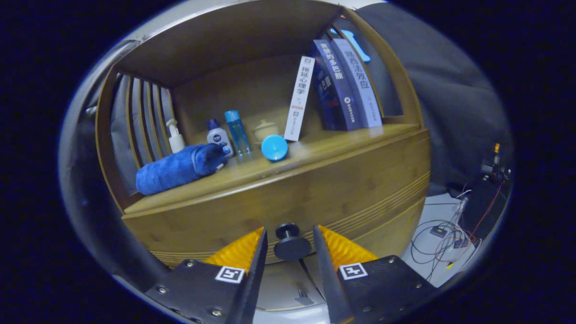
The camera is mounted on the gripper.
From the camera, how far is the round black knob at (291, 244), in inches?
About 4.9 inches
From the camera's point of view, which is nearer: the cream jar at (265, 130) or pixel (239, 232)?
Pixel (239, 232)
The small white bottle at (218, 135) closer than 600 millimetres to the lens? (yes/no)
Yes
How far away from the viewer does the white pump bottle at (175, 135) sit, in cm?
About 35.6 centimetres
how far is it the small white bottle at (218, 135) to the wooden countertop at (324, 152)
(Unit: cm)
About 34.1 centimetres
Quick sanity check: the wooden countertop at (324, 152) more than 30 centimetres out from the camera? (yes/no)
No
